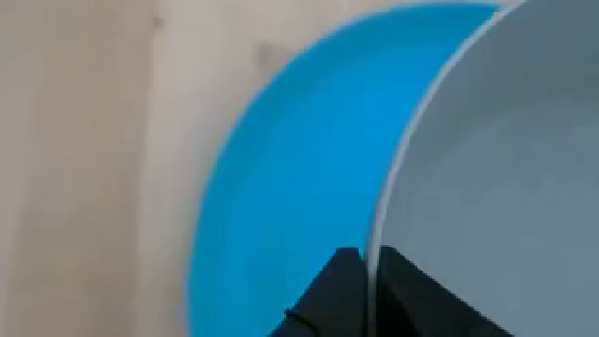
Input: The spot at pixel column 4, row 4 is it farther from camera than the spot at pixel column 483, row 258? (Y/N)
Output: Y
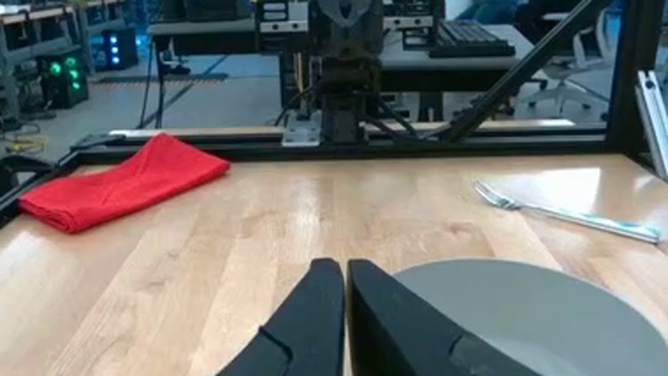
Input: The spot at pixel column 99, row 48 is it farther from camera than the spot at pixel column 92, row 159? (Y/N)
Output: Y
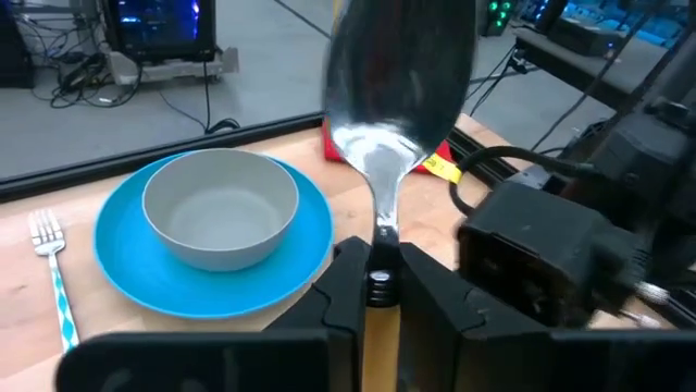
Input: The spot at pixel column 185, row 144 is it farther from camera than the spot at pixel column 126, row 220? (Y/N)
Output: Y
